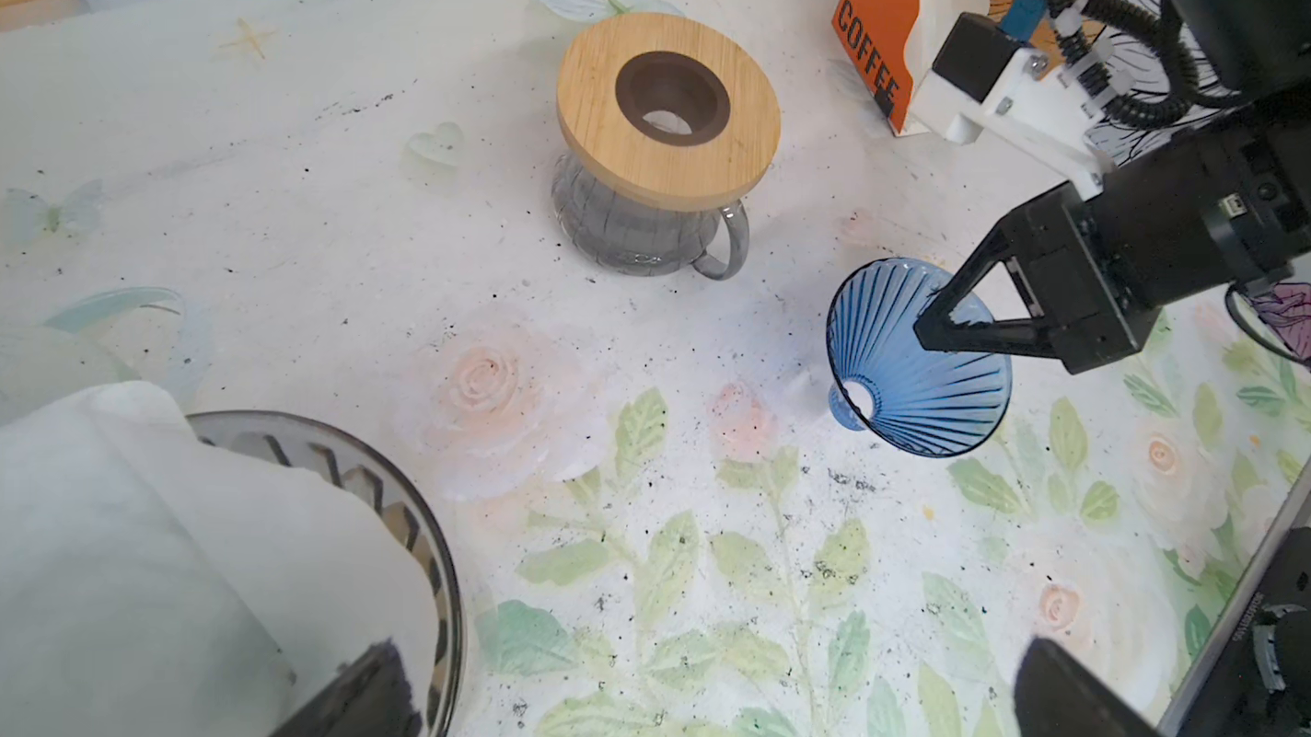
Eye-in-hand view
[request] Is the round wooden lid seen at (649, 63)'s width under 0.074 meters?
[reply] No.
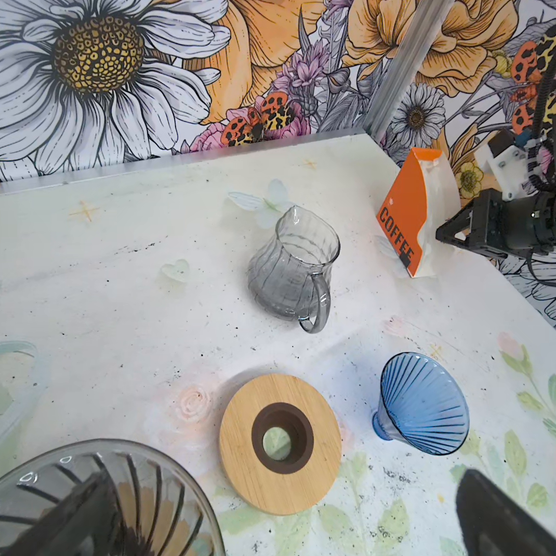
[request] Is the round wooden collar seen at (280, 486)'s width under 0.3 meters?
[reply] Yes.
